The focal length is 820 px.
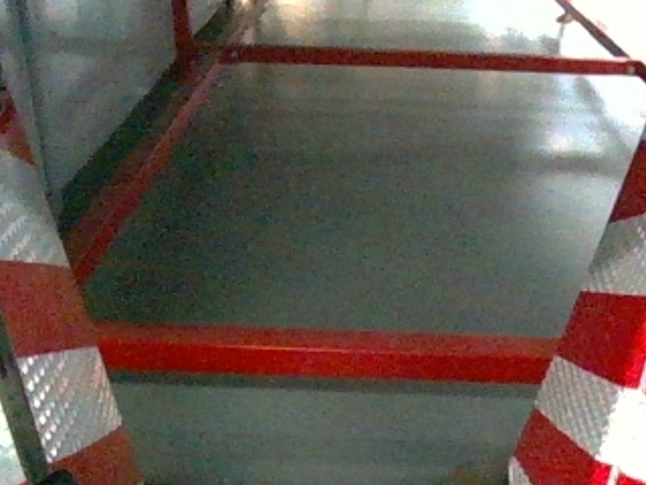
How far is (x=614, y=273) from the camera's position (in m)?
0.558

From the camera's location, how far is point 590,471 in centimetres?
54.3

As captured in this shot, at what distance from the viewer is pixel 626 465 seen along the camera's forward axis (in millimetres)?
528

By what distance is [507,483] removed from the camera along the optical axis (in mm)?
778

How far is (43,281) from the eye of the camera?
48.5cm

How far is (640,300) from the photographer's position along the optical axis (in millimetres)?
512

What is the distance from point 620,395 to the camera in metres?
0.522

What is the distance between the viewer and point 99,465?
0.538 m

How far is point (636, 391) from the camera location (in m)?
0.515
